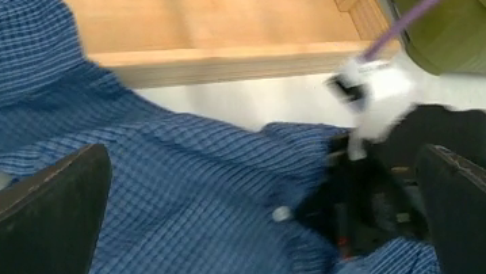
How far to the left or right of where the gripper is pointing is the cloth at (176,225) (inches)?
I need to move sideways to line up with the cloth at (176,225), and the move is 3.1 in left.
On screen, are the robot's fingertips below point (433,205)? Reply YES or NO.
NO.
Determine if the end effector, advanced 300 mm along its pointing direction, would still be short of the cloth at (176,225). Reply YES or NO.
NO.
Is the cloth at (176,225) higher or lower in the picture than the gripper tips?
In the picture, the cloth at (176,225) appears lower than the gripper tips.
